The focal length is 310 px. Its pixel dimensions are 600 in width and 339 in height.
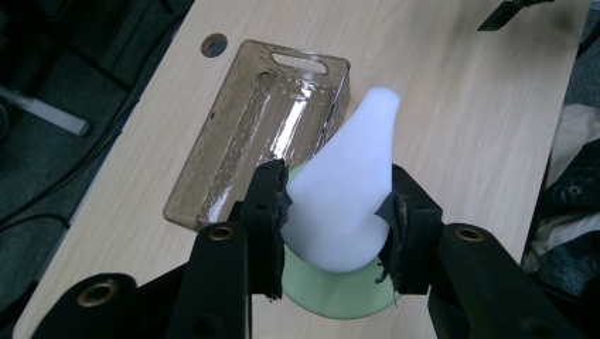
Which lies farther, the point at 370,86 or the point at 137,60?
the point at 137,60

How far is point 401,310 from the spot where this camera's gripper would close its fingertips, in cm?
31.6

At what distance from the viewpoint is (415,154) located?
1.329 ft

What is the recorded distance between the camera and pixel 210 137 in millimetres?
417

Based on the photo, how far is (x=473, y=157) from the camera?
15.36 inches

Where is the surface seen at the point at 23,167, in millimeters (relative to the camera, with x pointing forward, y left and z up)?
(1366, 1241, 11)

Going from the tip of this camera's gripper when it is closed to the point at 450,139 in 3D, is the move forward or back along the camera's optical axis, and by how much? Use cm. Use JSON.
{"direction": "forward", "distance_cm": 28.8}

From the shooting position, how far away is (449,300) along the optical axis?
0.231 ft

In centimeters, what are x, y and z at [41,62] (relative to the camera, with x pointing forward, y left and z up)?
(150.6, 127.7, 53.0)

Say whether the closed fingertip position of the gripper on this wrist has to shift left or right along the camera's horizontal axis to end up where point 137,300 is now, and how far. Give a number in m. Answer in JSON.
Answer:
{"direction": "left", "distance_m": 0.041}

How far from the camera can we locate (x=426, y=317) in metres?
0.355

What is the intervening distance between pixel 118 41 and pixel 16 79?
1.900ft

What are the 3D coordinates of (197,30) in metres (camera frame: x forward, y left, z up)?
(0.542, 0.182, 0.248)

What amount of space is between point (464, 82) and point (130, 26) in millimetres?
1556

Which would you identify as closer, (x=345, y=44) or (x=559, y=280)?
(x=559, y=280)

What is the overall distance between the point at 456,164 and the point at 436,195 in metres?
0.048

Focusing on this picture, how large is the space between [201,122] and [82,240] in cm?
26.2

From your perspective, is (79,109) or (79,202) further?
(79,109)

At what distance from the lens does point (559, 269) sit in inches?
12.67

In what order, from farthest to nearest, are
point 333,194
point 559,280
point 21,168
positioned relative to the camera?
point 21,168 → point 559,280 → point 333,194

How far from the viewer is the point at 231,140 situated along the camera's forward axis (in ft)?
1.519

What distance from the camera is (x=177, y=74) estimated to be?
0.525m

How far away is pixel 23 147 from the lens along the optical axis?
1.395m

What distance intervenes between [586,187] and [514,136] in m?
0.091

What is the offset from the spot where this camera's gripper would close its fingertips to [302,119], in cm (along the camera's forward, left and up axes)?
(33.8, 0.7, 8.2)

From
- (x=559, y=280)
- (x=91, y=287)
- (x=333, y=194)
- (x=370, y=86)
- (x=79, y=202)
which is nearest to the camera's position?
(x=91, y=287)

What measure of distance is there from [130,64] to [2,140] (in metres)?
0.720
